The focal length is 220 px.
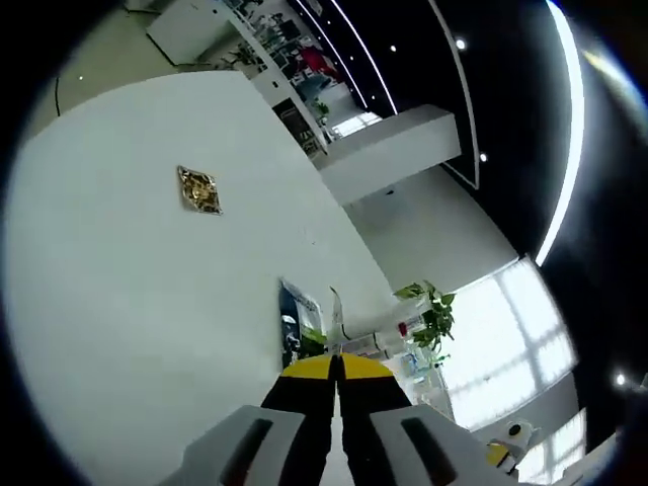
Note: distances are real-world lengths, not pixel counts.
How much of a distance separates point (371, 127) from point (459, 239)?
78.54 inches

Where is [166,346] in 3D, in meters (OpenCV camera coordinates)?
(-0.121, 0.066, 0.109)

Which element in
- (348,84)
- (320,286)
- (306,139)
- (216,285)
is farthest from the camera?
(348,84)

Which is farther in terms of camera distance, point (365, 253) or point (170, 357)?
point (365, 253)

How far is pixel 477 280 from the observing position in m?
2.219

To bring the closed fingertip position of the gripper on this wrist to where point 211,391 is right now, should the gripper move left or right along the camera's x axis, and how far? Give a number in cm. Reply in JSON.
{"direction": "left", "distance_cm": 9.5}

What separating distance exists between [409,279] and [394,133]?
1.886 m

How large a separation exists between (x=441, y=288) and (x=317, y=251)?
2.382 metres

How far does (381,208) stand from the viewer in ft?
11.216

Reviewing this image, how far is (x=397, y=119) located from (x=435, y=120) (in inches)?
21.95

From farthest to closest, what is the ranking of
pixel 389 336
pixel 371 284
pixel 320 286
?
pixel 371 284
pixel 320 286
pixel 389 336

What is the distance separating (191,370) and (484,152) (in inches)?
132.75

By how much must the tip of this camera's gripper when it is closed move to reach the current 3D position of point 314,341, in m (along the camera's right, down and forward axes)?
(-0.026, 0.075, 0.173)

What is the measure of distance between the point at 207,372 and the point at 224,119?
41.3 cm

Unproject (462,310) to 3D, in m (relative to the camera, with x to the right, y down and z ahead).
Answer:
(1.543, 0.647, 2.176)

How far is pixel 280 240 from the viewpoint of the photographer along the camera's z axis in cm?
35.4

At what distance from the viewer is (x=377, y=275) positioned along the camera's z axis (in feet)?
4.139

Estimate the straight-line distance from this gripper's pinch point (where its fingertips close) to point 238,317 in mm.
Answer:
119

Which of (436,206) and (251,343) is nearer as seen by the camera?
(251,343)

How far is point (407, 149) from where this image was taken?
2391 millimetres

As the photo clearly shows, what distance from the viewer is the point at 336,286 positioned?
20.30 inches

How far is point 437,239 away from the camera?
2.743 meters

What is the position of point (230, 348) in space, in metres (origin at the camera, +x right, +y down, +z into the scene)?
(-0.095, 0.085, 0.167)

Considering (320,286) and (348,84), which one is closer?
(320,286)

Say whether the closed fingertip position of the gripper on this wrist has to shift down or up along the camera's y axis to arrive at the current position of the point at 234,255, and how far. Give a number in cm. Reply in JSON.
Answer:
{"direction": "up", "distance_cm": 5.1}

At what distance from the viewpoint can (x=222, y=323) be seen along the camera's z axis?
0.173m

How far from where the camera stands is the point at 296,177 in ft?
1.934
